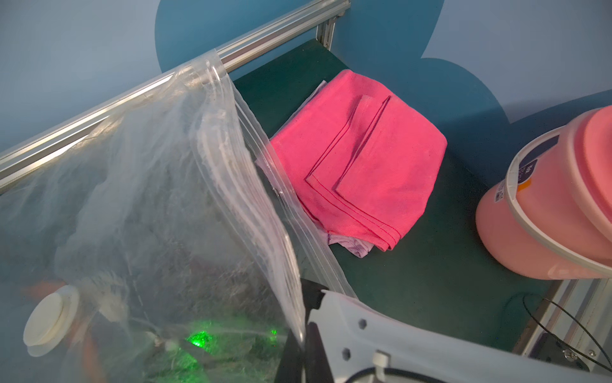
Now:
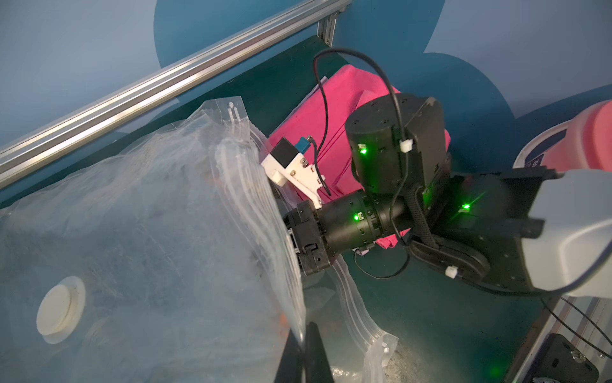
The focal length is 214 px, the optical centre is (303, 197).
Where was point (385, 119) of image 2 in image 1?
moved
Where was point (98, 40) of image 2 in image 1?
[99, 45]
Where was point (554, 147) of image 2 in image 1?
[546, 154]
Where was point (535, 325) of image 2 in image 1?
[528, 325]
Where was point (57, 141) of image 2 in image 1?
[58, 146]
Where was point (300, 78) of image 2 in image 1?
[300, 82]
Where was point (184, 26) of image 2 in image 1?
[184, 30]
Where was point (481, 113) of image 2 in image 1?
[477, 118]
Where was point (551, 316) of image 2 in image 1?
[544, 316]
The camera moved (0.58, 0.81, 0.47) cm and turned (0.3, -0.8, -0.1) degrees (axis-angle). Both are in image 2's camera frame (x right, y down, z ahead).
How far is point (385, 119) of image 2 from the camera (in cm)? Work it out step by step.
Match in image 1: it moved, so can't triangulate
Depth by eye ≈ 16.7 cm
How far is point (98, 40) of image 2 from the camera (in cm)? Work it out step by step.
Match in image 1: (99, 45)
Lens distortion: small, but non-square pixels can throw off triangulation
Depth by eye ≈ 31.1 cm
